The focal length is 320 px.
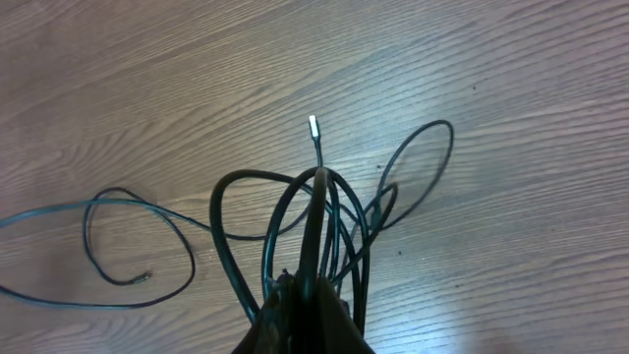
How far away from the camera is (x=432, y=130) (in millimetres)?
379

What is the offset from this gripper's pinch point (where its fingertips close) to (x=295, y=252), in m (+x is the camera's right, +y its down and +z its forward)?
(-0.021, 0.067, 0.330)

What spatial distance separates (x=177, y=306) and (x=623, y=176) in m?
0.581

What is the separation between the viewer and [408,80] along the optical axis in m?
0.384

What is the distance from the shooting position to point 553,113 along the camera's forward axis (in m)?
0.348

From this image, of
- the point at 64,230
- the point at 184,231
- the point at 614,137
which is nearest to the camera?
the point at 614,137

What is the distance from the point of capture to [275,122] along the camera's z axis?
1.398 feet

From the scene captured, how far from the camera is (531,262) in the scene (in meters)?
0.358

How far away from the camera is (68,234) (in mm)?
517

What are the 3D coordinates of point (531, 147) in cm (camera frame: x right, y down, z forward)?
(24.6, -3.1, 35.5)

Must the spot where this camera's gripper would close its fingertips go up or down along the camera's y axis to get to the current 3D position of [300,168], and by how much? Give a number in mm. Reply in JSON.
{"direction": "up", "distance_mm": 44}

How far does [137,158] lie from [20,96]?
0.847ft

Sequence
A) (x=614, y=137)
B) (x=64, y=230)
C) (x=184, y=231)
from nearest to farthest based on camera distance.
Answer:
1. (x=614, y=137)
2. (x=184, y=231)
3. (x=64, y=230)

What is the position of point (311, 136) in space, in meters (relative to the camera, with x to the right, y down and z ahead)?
(-0.001, -0.051, 0.415)

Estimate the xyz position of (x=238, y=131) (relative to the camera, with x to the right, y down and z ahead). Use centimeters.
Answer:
(-10.1, -6.1, 44.0)

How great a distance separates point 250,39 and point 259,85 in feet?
0.210

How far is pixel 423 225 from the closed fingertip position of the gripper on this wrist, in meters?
0.322

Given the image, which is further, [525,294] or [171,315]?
[171,315]

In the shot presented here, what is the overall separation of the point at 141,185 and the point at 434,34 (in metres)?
0.456

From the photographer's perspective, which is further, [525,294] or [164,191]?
[164,191]

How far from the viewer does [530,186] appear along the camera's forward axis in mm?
356

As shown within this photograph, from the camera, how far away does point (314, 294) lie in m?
0.081

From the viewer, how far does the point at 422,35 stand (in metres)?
0.379

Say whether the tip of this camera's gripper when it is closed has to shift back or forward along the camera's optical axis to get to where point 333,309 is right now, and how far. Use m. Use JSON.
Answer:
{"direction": "back", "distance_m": 0.025}

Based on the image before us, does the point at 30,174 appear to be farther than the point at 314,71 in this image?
Yes

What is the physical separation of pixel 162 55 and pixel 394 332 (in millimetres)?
498

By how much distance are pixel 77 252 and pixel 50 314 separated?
0.408ft
